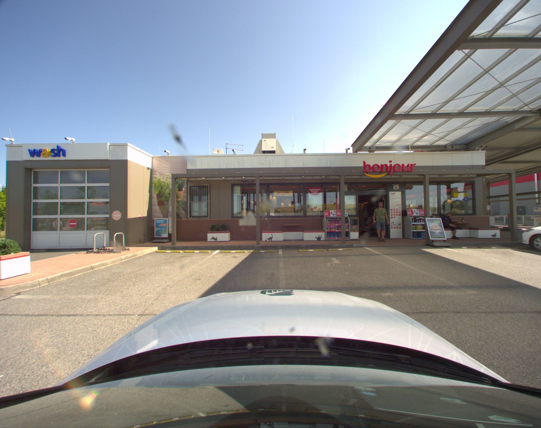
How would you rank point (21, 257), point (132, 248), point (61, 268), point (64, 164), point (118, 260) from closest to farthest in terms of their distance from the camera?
point (21, 257), point (61, 268), point (118, 260), point (132, 248), point (64, 164)

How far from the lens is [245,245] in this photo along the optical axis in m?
8.62

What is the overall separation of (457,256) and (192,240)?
35.3 feet

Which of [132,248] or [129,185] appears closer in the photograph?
[132,248]

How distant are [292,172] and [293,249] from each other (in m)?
3.22

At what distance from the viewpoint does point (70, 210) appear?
11300mm

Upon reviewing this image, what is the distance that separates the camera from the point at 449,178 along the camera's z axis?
10.4m

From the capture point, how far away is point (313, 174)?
346 inches

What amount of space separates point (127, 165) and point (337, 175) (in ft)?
29.8

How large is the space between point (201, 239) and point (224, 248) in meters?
2.39

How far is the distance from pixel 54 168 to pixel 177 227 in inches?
217

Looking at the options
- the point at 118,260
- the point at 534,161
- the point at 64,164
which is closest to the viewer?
the point at 118,260

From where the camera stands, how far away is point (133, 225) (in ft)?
29.5

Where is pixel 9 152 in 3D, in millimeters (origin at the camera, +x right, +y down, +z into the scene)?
(-11416, -2555, 8715)

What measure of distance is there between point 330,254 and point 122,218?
869cm

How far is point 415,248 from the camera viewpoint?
25.5 feet

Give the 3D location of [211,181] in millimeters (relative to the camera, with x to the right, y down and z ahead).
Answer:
(-3251, -1565, 10433)

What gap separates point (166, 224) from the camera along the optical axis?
9.83 metres

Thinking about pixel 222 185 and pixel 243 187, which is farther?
pixel 243 187

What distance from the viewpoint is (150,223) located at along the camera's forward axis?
1020 centimetres

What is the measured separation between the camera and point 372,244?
8732 millimetres

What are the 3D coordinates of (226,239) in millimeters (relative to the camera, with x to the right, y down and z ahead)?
(-2321, 1292, 9808)

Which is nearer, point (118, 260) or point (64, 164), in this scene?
point (118, 260)
